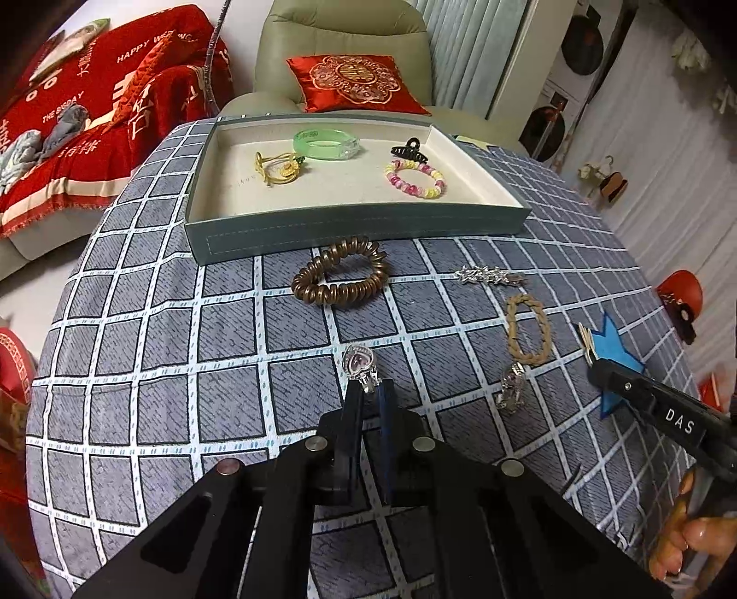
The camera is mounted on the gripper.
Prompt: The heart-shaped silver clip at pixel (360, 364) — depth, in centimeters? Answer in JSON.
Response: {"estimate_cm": 14.1}

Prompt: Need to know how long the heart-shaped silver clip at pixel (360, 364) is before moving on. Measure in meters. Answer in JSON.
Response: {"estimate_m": 0.025}

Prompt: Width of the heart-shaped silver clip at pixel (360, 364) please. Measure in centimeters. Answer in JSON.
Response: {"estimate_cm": 1.5}

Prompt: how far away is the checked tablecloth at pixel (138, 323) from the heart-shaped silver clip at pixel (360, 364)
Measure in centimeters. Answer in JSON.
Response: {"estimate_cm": 13.8}

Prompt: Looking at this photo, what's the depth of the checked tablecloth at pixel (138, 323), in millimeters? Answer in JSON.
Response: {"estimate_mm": 130}

